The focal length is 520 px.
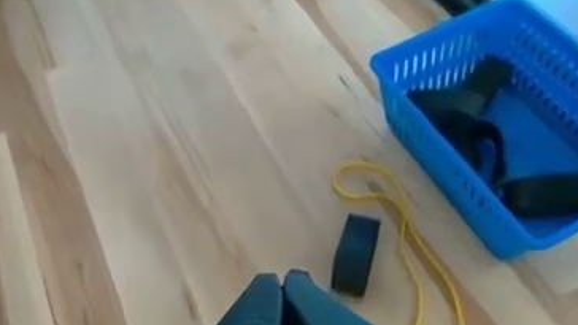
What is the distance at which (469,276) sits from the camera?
1.025 ft

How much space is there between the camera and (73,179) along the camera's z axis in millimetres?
365

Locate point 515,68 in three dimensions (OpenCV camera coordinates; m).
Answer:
(0.152, -0.063, 0.374)

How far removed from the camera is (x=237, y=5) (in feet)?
1.512

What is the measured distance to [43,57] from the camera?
1.444 feet

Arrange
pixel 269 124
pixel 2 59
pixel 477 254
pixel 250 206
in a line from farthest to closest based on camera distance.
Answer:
pixel 2 59 > pixel 269 124 > pixel 250 206 > pixel 477 254

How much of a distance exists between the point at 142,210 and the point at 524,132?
0.864 ft

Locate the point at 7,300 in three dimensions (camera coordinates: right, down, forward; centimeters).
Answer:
(-18.4, 9.0, 31.3)

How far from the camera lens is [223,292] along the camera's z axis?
1.022 feet

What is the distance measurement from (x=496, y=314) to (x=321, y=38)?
0.246m

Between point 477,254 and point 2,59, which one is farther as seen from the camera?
point 2,59

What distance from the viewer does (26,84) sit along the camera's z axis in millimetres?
423

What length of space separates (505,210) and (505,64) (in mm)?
138

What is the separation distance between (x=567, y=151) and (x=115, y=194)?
0.304 metres

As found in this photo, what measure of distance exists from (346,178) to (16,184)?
0.792 feet

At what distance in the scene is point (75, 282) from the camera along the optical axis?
1.044ft

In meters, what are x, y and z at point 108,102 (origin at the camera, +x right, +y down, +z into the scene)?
(-0.145, -0.048, 0.406)

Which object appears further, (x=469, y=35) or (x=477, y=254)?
(x=469, y=35)

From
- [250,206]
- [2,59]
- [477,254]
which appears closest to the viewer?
[477,254]

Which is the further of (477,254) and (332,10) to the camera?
(332,10)

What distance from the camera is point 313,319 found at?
0.079 metres

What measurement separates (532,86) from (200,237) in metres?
0.243

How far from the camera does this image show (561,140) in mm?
357
